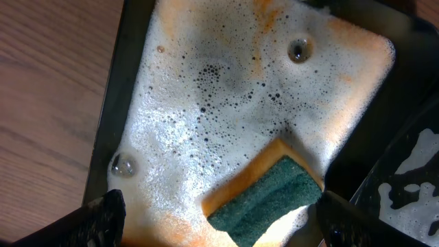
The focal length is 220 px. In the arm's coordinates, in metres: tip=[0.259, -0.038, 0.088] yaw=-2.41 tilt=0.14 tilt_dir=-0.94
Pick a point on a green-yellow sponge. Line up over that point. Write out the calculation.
Green-yellow sponge: pixel (270, 199)
Spot straight below the gripper: (218, 129)
Error right in the image ≈ 0.042 m
Error up in the image ≈ -0.049 m
Image right, in the arm's axes = (cos(yaw), sin(yaw)) = (cos(-2.41), sin(-2.41)) = (-0.744, -0.668)
Image up, in the arm's axes = (-sin(yaw), cos(yaw)) = (0.668, -0.744)
Move = error right × image right + error up × image up = 0.042 × (-0.744, -0.668) + (-0.049) × (0.668, -0.744) = (-0.064, 0.008) m
Target = tip + move = (0.259, -0.038) + (-0.064, 0.008) = (0.195, -0.030) m
Distance to move = √((-0.064)² + 0.008²) = 0.064 m
Lined up already (within 0.02 m)? 0.064 ≥ 0.02, so no
